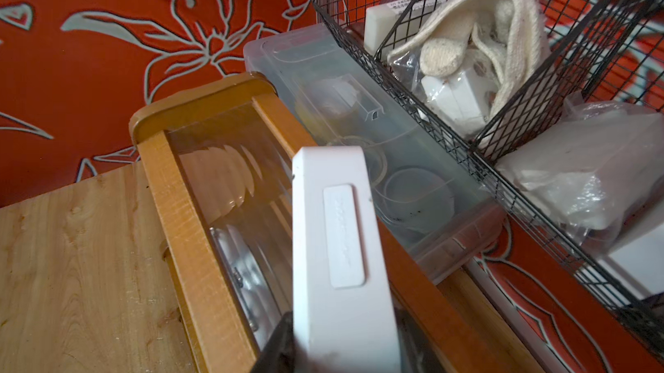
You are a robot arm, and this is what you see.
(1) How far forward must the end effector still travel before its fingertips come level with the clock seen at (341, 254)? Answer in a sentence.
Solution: The remaining forward travel before the fingers are even with the clock seen at (341, 254) is 0.7 centimeters.
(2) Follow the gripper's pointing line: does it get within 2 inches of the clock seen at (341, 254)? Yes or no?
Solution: yes
